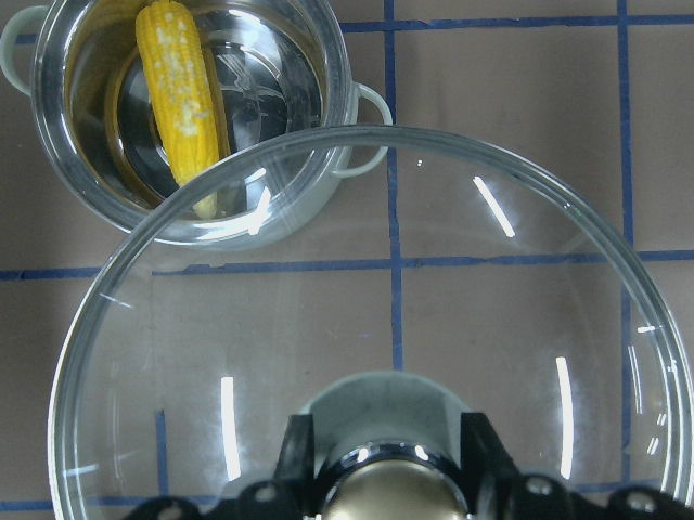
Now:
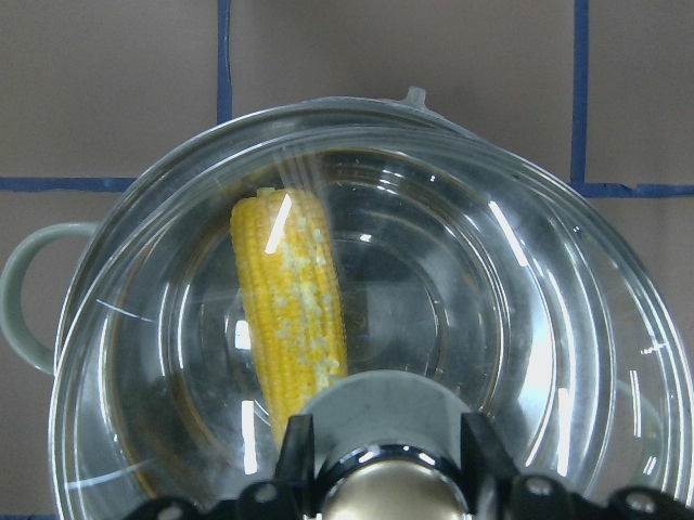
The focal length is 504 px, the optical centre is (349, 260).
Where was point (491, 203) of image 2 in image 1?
out of view
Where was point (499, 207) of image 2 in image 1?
out of view
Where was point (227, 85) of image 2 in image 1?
out of view
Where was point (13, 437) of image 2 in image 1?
[10, 213]
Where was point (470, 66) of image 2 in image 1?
out of view
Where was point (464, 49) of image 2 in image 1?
out of view
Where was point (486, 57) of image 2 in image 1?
out of view
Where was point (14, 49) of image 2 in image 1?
out of view
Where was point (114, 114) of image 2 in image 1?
out of view
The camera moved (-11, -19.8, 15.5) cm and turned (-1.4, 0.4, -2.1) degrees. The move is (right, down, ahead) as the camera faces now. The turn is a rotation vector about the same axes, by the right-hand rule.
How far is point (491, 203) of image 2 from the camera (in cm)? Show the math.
In image 1: out of view, so can't triangulate
Depth by eye ≈ 22.9 cm
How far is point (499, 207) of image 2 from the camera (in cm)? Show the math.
In image 1: out of view, so can't triangulate
Depth by eye ≈ 22.8 cm
